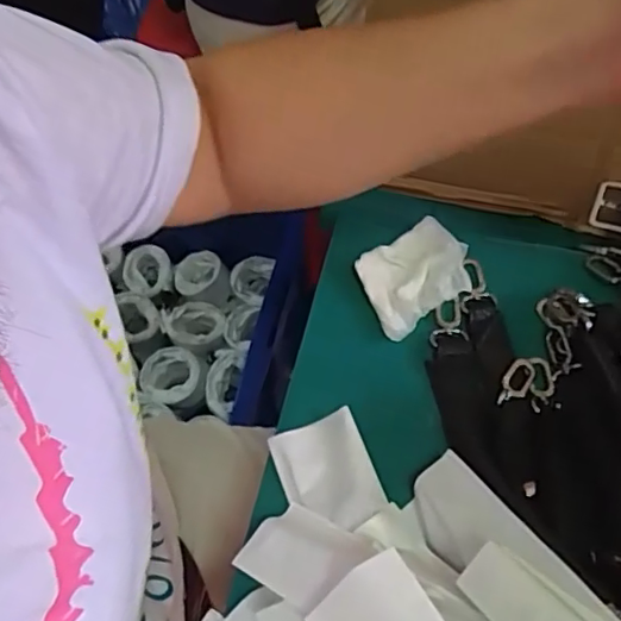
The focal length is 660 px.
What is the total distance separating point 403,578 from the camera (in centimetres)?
31.5

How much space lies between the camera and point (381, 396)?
0.436m

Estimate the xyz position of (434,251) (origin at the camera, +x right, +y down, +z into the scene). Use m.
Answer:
(0.089, -0.042, 0.473)

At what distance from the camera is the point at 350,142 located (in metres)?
0.329

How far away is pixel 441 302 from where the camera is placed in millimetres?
459

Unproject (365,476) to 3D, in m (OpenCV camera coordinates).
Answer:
(0.034, 0.101, 0.403)

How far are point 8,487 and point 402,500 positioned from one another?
0.239m

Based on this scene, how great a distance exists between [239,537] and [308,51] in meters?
0.382

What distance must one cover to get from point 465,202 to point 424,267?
0.250ft

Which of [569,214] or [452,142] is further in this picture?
[569,214]

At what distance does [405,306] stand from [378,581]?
196mm

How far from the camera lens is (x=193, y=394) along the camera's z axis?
1018 millimetres

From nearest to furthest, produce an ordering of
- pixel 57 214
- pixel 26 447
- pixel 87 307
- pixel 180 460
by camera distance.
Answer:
1. pixel 26 447
2. pixel 57 214
3. pixel 87 307
4. pixel 180 460

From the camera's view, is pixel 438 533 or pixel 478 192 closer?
pixel 438 533

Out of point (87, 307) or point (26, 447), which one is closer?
point (26, 447)

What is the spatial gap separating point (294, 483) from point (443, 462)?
0.091 m

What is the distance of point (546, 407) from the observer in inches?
16.64

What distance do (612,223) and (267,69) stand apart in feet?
0.922

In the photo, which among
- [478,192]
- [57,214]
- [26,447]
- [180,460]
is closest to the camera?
[26,447]

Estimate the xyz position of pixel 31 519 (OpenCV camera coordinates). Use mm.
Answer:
(-102, 76, 242)

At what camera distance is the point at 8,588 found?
0.231 meters

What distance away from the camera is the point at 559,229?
0.500 metres

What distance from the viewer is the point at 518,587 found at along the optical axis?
32.7cm
